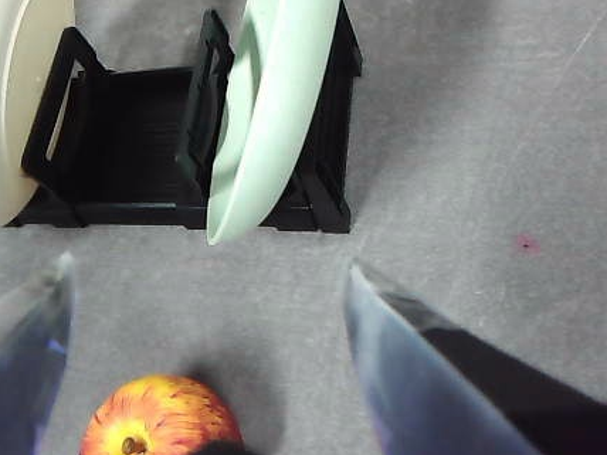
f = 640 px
In the end effector frame, the vertical misalignment between the approach axis and the apple at (158, 437) is 143 millimeters down.
The left/right displacement of the rack at (128, 142) relative to the tool tip is 57 millimeters to the left.
Counting only the direction the gripper points, the apple at (158, 437) is ahead of the jaw tips by 100 millimeters.
In this image, the apple at (158, 437) sits on the gripper's left.
